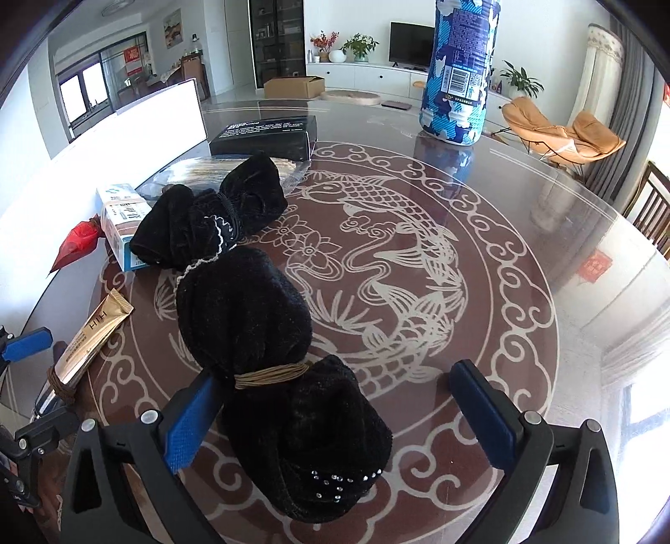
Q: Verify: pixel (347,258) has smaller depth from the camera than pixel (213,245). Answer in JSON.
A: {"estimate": false}
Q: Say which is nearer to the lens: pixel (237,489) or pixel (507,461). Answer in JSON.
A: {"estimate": "pixel (507,461)"}
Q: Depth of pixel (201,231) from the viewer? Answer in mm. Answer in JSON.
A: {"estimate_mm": 121}
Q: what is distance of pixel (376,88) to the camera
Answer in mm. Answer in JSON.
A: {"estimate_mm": 2068}
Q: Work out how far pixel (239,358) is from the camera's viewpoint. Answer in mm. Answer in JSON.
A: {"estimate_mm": 82}
